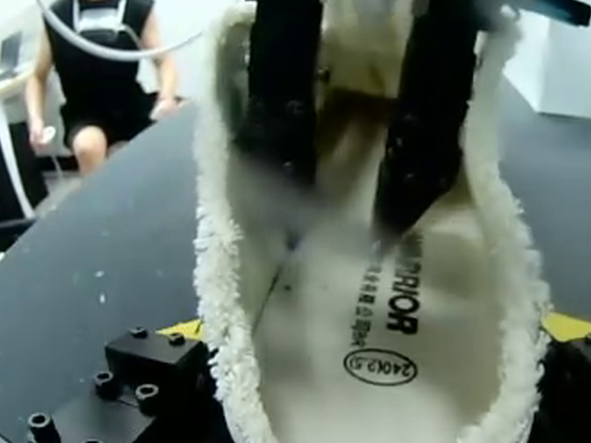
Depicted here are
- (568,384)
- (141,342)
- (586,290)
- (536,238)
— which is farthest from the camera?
(536,238)

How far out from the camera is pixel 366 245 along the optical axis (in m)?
0.121

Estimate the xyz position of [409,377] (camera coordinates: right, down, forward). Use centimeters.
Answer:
(2.6, 3.9, 8.5)

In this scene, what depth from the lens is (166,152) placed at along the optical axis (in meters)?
0.278

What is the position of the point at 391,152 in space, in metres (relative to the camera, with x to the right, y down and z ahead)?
(0.029, -0.021, 0.112)

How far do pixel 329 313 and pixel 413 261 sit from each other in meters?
0.032

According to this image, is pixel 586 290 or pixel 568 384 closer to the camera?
pixel 568 384

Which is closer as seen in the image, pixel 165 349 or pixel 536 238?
pixel 165 349

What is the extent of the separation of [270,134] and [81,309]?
114 millimetres

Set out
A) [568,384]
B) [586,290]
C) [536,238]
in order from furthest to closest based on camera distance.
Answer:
[536,238]
[586,290]
[568,384]

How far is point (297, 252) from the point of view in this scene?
12.1 cm

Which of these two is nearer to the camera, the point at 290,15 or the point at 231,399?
the point at 231,399

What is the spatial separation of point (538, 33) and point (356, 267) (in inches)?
12.31

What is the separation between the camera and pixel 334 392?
84 millimetres

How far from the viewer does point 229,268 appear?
8.8 cm

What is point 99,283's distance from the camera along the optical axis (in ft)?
0.519

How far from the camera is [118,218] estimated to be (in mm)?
204

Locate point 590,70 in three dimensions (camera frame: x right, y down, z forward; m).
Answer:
(0.259, -0.134, 0.243)

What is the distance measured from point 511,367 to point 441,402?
19 millimetres

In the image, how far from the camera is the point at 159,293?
15.0cm

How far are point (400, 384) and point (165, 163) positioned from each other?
229mm

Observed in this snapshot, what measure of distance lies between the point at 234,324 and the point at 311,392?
0.025 meters

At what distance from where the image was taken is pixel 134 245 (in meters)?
0.181
